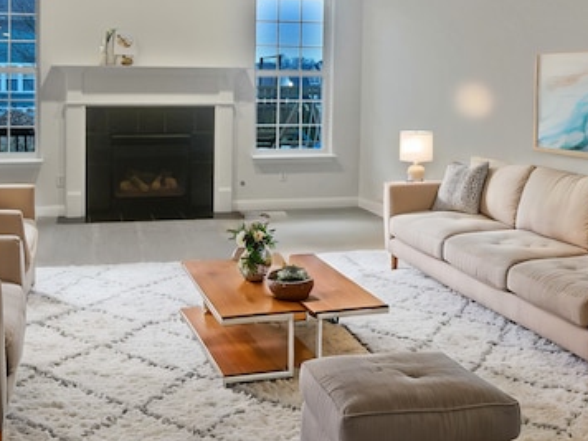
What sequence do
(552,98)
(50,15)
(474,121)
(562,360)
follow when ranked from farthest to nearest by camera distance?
(50,15), (474,121), (552,98), (562,360)

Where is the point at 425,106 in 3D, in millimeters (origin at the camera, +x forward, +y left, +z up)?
(8001, -1186, 1037)

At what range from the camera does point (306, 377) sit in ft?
9.45

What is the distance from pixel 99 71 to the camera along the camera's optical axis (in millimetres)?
8545

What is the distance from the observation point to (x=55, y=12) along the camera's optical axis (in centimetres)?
845

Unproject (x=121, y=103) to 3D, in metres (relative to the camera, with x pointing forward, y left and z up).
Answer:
(8.64, 1.75, 1.19)

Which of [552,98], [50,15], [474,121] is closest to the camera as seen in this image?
[552,98]

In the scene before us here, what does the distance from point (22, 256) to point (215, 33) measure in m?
5.34

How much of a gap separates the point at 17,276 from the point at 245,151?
214 inches

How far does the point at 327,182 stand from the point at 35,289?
4.75 metres

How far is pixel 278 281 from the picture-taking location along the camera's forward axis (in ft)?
13.0

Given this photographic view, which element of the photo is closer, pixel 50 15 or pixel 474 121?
pixel 474 121

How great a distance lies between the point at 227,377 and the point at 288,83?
615 cm

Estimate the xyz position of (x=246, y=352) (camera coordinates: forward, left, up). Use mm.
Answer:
(4009, 221, -618)

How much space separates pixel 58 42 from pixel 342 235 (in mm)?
3466

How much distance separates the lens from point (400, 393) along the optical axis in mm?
2588

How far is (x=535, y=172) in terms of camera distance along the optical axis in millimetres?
5844

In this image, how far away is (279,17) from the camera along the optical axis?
9.36m

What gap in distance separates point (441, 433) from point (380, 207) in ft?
21.2

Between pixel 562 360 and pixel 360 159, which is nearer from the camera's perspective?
pixel 562 360

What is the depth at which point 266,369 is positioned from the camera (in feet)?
12.5

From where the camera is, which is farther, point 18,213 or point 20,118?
point 20,118

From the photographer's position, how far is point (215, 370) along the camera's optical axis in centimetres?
392
